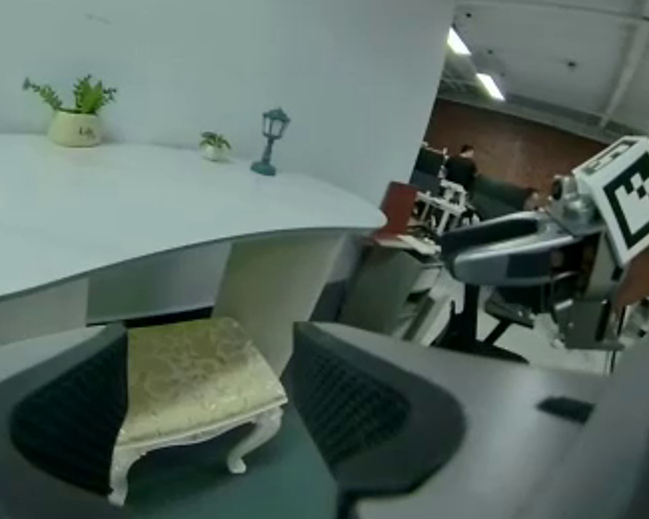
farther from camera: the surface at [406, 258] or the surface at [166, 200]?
The surface at [406, 258].
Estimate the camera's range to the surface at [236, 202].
55.2 centimetres.
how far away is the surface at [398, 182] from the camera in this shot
192.8 centimetres.
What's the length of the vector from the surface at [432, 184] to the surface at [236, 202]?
368.7 centimetres.
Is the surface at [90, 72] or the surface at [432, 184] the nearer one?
The surface at [90, 72].
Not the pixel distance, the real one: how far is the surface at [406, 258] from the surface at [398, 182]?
48.8 centimetres.
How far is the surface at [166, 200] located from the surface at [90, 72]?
47.0 centimetres.
